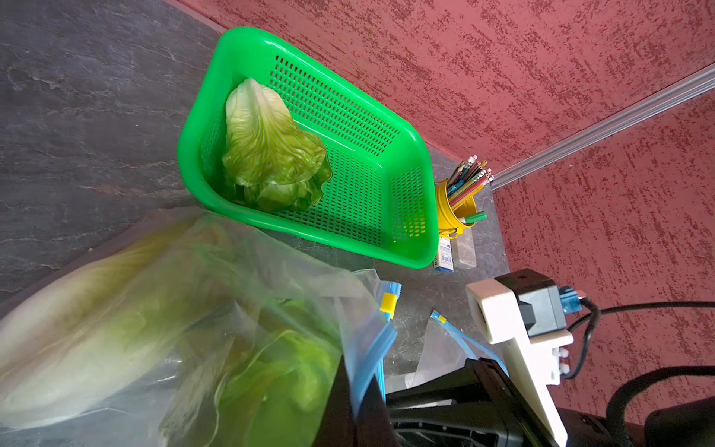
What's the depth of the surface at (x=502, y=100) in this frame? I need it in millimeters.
It's roughly 591 mm from the lens.

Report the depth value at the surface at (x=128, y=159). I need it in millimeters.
Its depth is about 294 mm.

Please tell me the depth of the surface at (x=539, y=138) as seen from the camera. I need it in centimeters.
71.4 cm.

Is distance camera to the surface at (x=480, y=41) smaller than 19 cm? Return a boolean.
false

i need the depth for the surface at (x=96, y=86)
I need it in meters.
0.299 m.

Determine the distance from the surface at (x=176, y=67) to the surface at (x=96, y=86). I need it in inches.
3.9 in or so.

